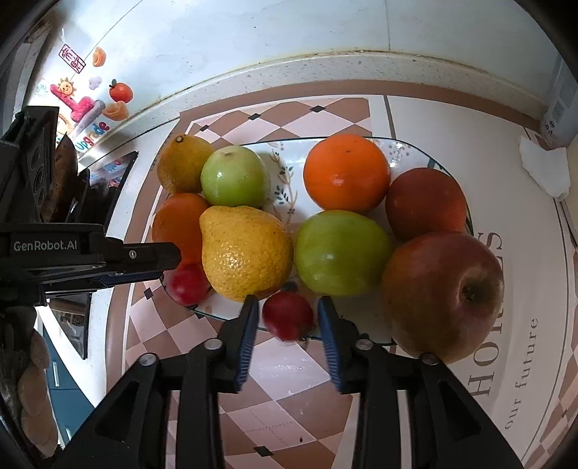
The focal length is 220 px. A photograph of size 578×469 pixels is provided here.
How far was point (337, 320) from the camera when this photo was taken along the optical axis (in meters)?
0.090

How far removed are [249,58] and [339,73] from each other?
125 mm

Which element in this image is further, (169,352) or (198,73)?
(198,73)

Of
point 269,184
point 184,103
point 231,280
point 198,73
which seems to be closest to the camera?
point 231,280

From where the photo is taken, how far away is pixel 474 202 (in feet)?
0.478

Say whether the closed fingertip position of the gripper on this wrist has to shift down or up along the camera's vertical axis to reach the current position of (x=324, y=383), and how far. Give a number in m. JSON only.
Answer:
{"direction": "down", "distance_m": 0.067}

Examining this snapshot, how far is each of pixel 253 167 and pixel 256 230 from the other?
5.7cm

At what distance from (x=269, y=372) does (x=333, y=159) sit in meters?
0.163

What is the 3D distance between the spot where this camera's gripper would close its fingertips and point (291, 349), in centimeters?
5.2

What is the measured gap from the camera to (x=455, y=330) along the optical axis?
0.062 metres

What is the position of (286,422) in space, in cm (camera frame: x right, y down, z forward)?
(-0.1, 14.3, 13.8)

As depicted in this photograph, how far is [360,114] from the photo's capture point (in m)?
0.208

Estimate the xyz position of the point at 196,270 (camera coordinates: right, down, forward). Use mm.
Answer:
(-69, 20, 159)

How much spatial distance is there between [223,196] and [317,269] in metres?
0.088

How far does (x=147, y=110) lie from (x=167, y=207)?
12.68 inches

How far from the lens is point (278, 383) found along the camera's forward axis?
5.96 inches

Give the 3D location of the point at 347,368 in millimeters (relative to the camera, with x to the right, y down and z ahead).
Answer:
(20, 42, 66)

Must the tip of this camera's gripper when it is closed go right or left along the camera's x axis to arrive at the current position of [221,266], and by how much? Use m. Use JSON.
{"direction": "left", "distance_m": 0.038}

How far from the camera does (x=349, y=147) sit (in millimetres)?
131

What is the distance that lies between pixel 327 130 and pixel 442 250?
0.616 feet

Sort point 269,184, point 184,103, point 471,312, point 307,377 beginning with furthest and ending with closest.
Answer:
point 184,103
point 269,184
point 307,377
point 471,312

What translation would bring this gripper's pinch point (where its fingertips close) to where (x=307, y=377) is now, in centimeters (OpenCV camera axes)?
(1.4, 6.4, 1.8)

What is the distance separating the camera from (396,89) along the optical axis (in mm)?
206

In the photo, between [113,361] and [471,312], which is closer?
[471,312]

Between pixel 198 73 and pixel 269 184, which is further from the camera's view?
pixel 198 73

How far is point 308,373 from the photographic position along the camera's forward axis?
0.486ft

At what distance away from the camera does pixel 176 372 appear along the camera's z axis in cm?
6.1
